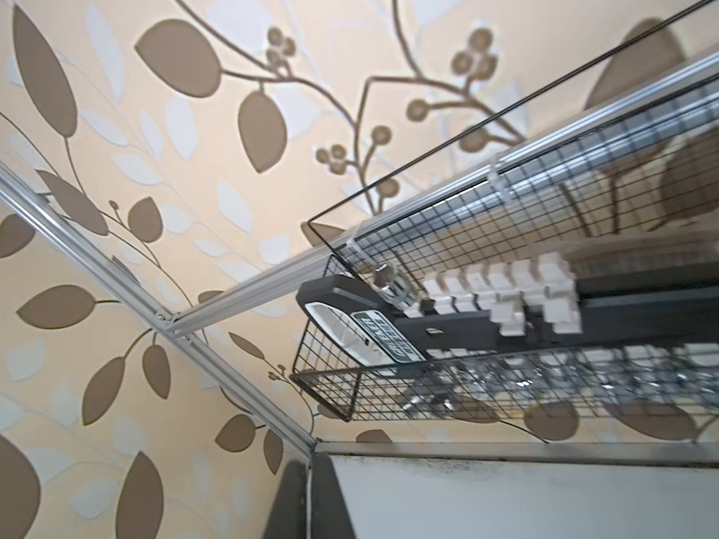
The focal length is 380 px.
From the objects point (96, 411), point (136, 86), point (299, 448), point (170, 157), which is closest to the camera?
point (136, 86)

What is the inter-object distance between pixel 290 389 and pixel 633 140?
630 mm

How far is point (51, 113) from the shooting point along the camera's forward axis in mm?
452

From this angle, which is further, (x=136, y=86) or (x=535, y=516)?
(x=535, y=516)

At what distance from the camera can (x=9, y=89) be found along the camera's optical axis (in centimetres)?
44.7

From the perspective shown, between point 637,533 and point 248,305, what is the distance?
537 millimetres

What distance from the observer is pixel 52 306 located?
0.583m

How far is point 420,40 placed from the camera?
307mm

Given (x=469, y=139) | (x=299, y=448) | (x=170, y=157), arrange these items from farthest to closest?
(x=299, y=448), (x=170, y=157), (x=469, y=139)

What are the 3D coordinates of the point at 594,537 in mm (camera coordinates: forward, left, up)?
(506, -270, -296)

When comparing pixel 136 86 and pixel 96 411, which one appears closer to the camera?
pixel 136 86

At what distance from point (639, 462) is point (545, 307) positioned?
1.430 feet

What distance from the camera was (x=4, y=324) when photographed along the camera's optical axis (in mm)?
528

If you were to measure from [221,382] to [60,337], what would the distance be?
0.312 m

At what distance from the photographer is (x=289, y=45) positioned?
327 millimetres

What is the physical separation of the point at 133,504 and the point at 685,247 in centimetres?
77.8

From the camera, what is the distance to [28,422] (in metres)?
0.523

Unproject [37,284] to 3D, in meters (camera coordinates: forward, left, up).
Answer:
(0.574, 0.550, -0.025)

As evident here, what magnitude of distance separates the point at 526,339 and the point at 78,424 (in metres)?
0.681

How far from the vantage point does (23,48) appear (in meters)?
0.399

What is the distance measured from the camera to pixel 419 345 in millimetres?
306

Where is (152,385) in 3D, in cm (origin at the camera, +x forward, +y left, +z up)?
(68.1, 39.8, -20.7)

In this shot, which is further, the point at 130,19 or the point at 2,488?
the point at 2,488
